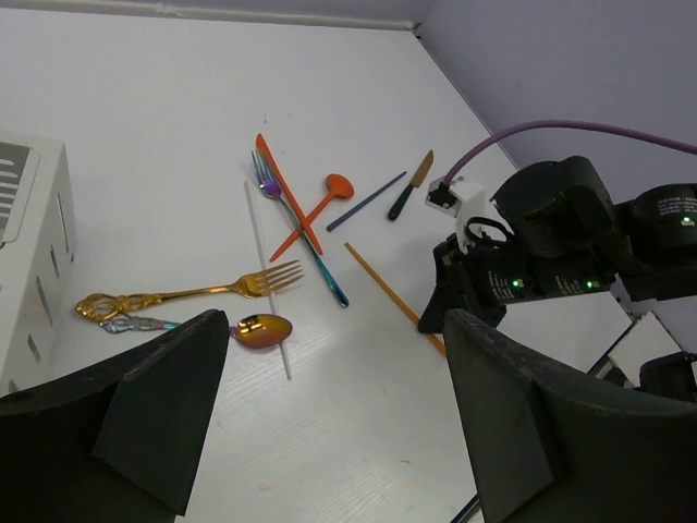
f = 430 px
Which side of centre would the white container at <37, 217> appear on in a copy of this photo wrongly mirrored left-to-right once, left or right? right
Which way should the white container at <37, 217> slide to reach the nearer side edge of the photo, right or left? left
